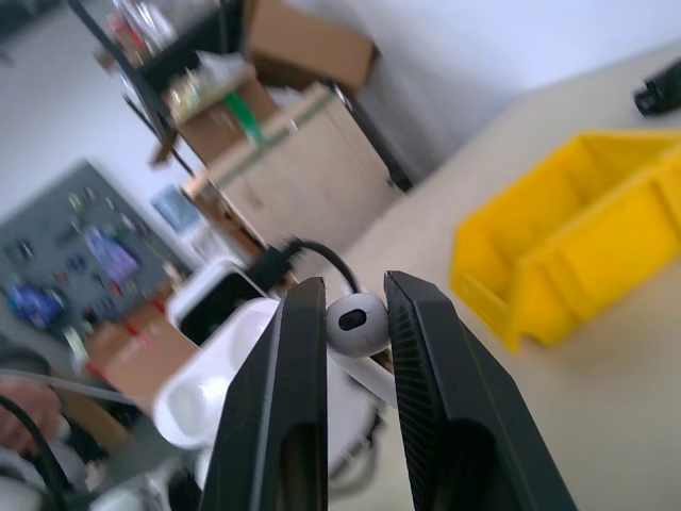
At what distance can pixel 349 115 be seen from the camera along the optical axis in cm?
106.5

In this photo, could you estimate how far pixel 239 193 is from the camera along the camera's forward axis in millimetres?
1028

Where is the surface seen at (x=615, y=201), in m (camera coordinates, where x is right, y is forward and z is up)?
(0.187, 0.275, 0.036)

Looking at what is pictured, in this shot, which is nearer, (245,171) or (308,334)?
(308,334)

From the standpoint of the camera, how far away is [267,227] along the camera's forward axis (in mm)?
1058

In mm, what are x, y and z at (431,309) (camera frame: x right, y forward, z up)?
(17, 76, -10)

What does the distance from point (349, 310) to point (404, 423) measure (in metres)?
0.031

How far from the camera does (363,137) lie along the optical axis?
108.3 centimetres

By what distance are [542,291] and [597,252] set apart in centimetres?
4.6

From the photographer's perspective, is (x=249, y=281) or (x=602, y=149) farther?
(x=602, y=149)

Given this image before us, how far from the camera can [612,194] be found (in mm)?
278

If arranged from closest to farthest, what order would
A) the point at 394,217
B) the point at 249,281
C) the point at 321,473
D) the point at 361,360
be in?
the point at 321,473 < the point at 361,360 < the point at 249,281 < the point at 394,217

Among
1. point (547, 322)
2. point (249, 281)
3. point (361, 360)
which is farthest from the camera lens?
point (547, 322)

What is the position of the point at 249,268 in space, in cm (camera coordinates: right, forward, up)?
(-4.4, 21.8, -0.7)

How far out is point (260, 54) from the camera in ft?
3.333

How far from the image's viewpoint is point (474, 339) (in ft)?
0.231

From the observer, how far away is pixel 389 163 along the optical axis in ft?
3.553

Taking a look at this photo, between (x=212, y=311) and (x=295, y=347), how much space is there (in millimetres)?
154

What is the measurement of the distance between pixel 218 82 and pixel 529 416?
1080 millimetres

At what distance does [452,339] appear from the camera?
0.226 ft

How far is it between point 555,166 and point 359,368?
36.2 cm

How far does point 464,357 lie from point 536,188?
37.8 cm
